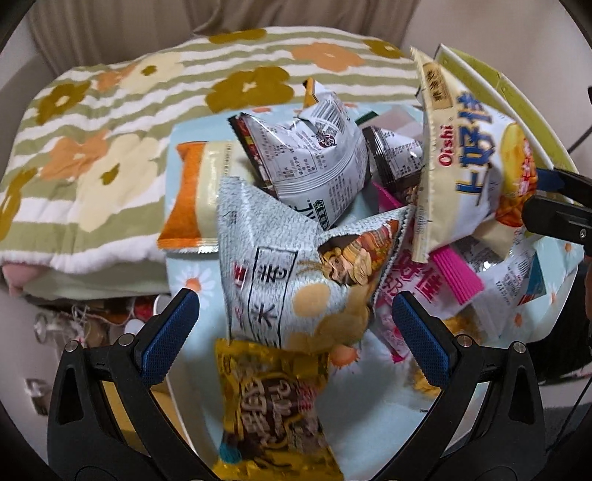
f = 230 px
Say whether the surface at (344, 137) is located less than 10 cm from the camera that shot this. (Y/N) N
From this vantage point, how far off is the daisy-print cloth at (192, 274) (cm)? About 18.1 cm.
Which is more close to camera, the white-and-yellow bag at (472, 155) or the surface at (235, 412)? The closer one is the white-and-yellow bag at (472, 155).
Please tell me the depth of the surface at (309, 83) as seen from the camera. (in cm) Estimated at 16.6 cm.
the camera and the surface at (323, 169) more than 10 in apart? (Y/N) N
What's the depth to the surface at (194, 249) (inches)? 6.7 in, roughly.
